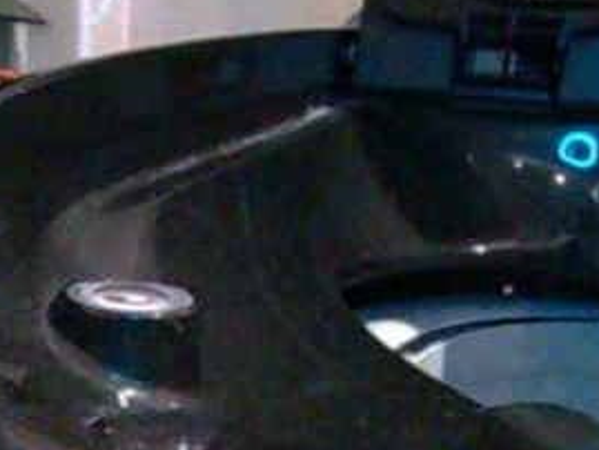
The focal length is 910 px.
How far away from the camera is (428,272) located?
491 millimetres

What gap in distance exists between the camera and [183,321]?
17.9 centimetres

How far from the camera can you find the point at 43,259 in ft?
0.689

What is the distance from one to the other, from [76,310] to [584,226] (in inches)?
15.49

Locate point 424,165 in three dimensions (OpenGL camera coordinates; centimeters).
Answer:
(6.5, 2.9, -50.0)

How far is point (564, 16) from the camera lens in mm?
487

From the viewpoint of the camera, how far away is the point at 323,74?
0.478 metres

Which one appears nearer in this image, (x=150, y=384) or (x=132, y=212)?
(x=150, y=384)

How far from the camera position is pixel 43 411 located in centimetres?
13.1

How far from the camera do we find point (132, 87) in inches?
12.04

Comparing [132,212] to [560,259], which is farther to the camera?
[560,259]

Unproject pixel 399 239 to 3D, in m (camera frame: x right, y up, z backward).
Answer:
(0.050, -0.009, -0.477)

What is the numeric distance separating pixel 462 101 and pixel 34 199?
0.326 meters

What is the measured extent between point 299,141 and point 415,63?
0.372ft

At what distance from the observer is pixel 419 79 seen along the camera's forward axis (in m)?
0.511

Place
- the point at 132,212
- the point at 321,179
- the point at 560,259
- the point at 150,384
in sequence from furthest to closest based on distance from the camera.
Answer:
the point at 560,259 > the point at 321,179 > the point at 132,212 > the point at 150,384

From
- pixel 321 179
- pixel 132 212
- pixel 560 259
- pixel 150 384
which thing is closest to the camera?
pixel 150 384

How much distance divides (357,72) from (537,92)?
94mm

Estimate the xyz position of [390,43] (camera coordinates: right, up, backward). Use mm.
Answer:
(47, 94, -506)

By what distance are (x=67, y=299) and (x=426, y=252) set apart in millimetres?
330

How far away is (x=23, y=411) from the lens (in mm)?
128
